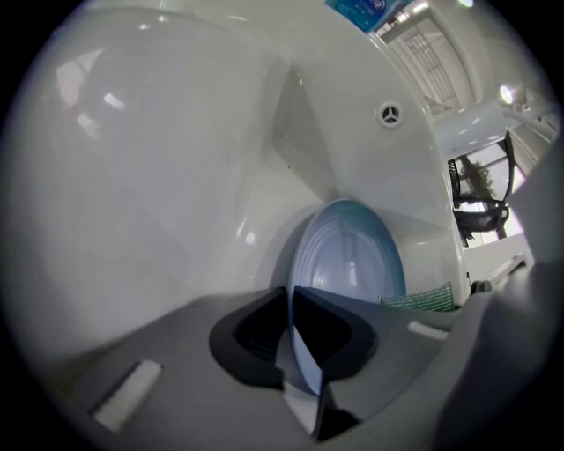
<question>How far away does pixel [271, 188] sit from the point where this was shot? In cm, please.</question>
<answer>12.1 cm</answer>
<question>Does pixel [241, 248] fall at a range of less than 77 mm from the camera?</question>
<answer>no</answer>
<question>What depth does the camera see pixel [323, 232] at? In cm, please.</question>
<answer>14.2 cm</answer>
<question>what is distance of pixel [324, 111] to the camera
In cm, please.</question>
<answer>9.8 cm</answer>
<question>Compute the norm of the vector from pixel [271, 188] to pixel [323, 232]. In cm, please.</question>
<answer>7.3 cm</answer>
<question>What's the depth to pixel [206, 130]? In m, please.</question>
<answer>0.076 m</answer>
